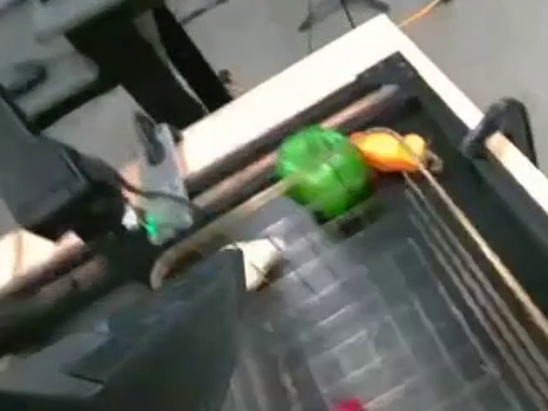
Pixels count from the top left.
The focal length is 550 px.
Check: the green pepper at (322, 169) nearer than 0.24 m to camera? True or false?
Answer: false
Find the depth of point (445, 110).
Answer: 0.547 m
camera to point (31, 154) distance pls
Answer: 0.542 m
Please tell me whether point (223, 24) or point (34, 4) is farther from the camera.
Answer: point (223, 24)
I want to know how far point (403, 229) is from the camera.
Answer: 0.509 m
